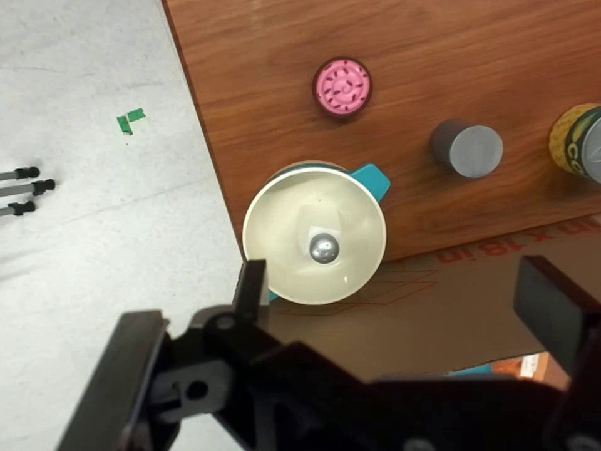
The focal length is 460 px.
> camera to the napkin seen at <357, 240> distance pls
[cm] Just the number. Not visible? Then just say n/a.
n/a
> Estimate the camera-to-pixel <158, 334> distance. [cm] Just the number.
11.0
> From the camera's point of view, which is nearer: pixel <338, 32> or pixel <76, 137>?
pixel <338, 32>
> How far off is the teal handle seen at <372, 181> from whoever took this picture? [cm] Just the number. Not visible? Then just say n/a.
38.6
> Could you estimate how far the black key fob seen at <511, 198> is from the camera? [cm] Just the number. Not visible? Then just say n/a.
n/a
